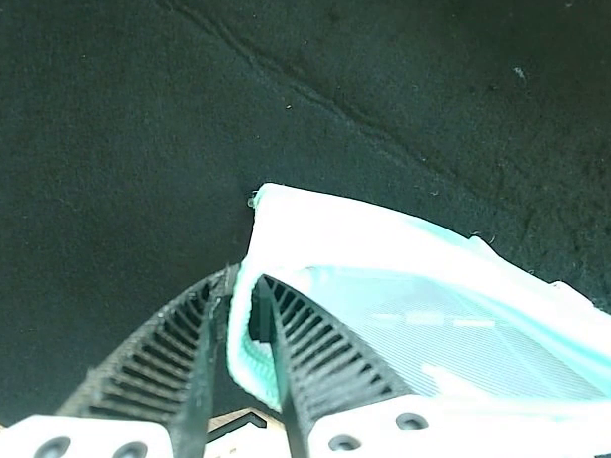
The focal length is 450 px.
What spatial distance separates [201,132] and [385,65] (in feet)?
0.406

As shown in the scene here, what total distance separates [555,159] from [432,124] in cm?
7.8

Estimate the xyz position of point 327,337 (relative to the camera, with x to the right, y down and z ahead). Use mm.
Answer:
(5, 25, 104)

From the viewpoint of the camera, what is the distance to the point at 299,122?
285mm

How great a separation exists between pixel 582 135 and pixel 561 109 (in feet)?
0.067

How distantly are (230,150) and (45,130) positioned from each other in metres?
0.117

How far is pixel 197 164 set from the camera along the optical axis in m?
0.277

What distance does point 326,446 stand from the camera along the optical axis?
73 mm

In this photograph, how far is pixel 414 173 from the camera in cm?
28.7

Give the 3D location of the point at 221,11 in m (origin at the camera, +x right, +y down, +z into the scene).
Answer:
(-0.053, -0.137, 0.284)

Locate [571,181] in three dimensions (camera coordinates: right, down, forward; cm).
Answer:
(16.4, -3.0, 28.7)

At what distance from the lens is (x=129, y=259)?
275 millimetres

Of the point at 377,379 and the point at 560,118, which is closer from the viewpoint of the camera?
the point at 377,379

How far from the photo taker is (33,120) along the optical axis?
28.0 centimetres

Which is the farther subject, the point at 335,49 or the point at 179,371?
the point at 335,49

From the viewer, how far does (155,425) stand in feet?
0.262

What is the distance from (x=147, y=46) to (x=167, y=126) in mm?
53

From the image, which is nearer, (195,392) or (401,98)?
(195,392)

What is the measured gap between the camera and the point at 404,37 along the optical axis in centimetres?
29.0

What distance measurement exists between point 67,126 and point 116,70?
0.046 metres

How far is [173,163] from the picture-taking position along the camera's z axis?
27.7 centimetres
